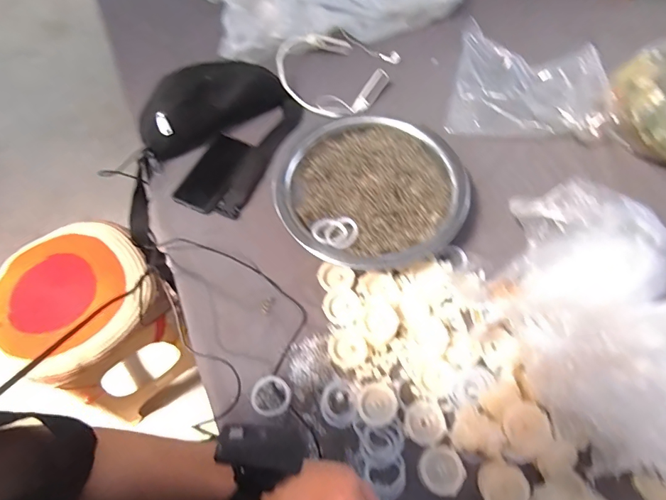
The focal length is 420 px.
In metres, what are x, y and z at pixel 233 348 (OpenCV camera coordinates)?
(-0.146, 0.144, 0.617)

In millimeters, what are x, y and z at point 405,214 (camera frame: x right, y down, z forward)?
(117, -57, 680)

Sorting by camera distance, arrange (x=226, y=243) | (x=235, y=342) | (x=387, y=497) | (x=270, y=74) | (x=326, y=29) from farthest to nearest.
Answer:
1. (x=326, y=29)
2. (x=270, y=74)
3. (x=226, y=243)
4. (x=235, y=342)
5. (x=387, y=497)

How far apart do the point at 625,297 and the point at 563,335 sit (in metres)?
0.111

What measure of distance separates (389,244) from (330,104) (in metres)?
0.355

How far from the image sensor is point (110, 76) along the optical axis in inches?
69.93

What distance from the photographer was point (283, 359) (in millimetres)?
618

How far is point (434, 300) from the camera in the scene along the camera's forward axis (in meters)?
0.665

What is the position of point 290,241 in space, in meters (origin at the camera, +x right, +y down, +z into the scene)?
(-0.070, -0.013, 0.693)

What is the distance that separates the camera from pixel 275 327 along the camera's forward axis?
0.638m

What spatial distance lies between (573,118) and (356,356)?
602mm

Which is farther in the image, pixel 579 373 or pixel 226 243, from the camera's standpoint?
pixel 226 243

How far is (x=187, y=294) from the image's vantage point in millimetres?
654

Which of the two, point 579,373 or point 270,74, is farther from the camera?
point 270,74

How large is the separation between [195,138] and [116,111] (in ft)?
4.173

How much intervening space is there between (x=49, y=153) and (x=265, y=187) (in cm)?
141.4

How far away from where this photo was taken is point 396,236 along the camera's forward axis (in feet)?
2.159

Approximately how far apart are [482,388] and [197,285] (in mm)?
449

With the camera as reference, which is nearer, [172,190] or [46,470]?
[46,470]

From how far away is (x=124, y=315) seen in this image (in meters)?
0.825

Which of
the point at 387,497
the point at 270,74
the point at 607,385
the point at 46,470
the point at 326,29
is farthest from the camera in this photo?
the point at 326,29

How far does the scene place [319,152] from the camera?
741 millimetres

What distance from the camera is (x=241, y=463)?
331 millimetres
